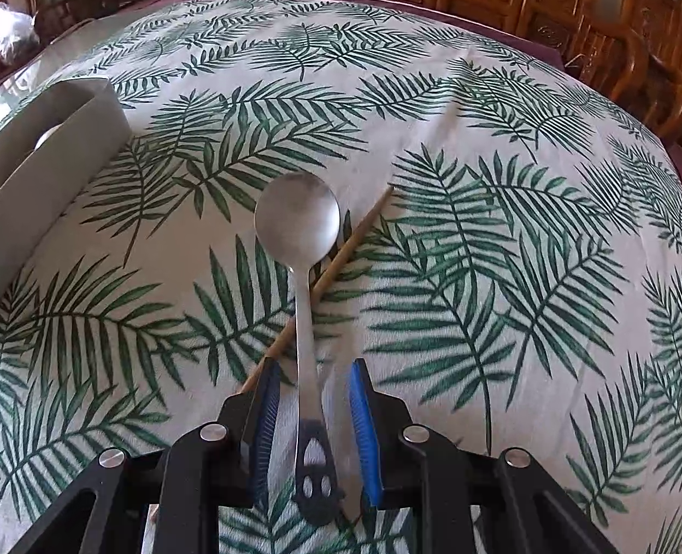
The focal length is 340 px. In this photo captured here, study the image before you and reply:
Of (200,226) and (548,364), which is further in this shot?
(200,226)

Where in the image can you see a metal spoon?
(299,225)

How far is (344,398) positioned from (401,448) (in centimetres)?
5.9

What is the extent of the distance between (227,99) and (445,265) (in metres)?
0.215

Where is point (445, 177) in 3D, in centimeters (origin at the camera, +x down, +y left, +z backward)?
(-6.3, -6.7, -20.2)

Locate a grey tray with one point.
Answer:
(9,192)

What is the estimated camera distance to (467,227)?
0.182m

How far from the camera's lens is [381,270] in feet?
0.539

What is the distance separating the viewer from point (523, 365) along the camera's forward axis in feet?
0.470

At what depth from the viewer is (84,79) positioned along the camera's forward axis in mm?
185

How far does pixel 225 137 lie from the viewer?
0.212 metres

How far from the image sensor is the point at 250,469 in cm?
6.8

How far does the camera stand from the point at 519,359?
145 mm

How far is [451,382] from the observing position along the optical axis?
0.454 ft

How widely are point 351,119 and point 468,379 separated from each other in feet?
0.622

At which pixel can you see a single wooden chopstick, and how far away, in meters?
(355, 246), 0.170 meters

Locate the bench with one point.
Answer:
(607, 54)

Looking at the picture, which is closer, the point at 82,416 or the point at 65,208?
the point at 82,416

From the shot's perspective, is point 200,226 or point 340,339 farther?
point 200,226

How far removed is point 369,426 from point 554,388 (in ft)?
0.370

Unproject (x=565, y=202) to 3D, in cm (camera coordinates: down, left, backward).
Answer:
(-5.5, -16.6, -20.4)
